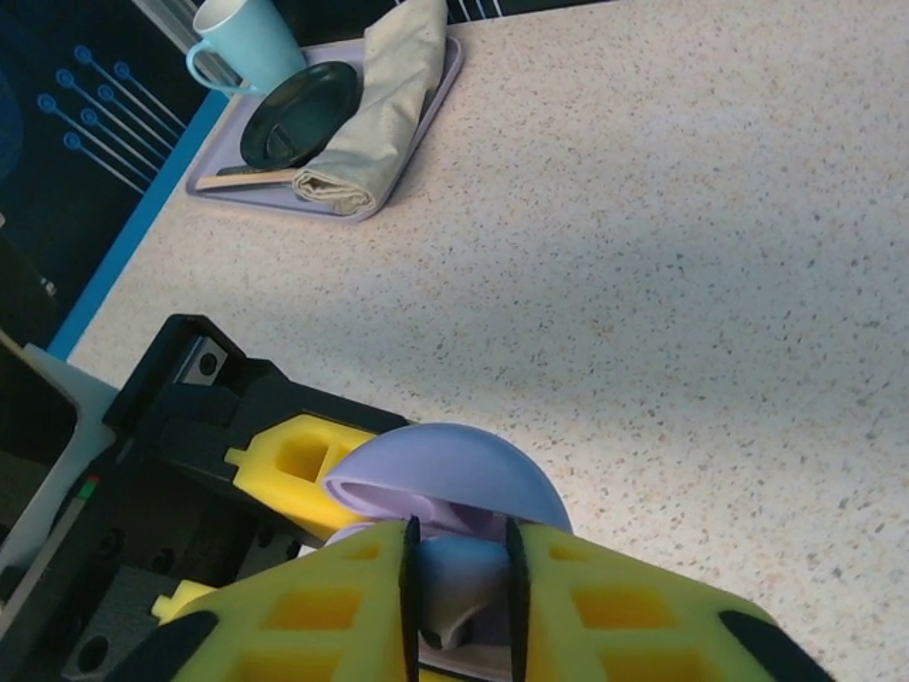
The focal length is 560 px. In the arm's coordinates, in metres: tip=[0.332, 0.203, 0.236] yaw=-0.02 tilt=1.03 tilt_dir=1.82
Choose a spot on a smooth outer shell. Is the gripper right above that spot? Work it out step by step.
Smooth outer shell: at (446, 475)
Spot straight below the gripper: (464, 553)
Error right in the image ≈ 0.000 m
Error up in the image ≈ 0.011 m
Image right, in the arm's axes = (cos(yaw), sin(yaw)) = (cos(-0.02), sin(-0.02)) = (1.000, -0.020)
Image up, in the arm's axes = (-sin(yaw), cos(yaw)) = (0.020, 1.000)
Move = error right · image right + error up · image up = 0.000 · (1.000, -0.020) + 0.011 · (0.020, 1.000) = (0.000, 0.011) m
Goal = tip + move = (0.332, 0.203) + (0.000, 0.011) = (0.332, 0.214) m
Distance to move = √(0.000² + 0.011²) = 0.011 m
Lined up (within 0.02 m)? 0.011 < 0.02, so yes
